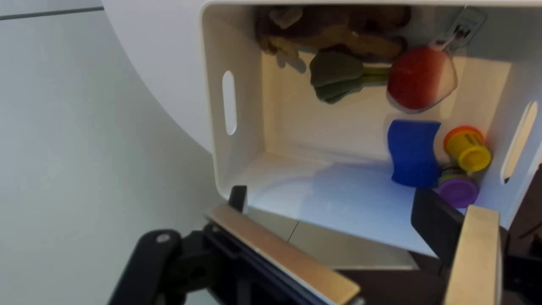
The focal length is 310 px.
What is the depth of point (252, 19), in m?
0.48
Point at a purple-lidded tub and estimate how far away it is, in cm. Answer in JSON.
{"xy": [458, 192], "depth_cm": 45.9}
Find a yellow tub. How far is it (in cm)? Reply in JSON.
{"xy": [468, 148], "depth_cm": 42.0}
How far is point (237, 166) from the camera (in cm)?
53.9
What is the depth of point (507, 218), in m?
0.38
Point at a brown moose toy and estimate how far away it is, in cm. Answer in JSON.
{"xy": [334, 32], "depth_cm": 38.9}
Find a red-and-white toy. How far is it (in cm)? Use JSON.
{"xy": [416, 78], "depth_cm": 39.5}
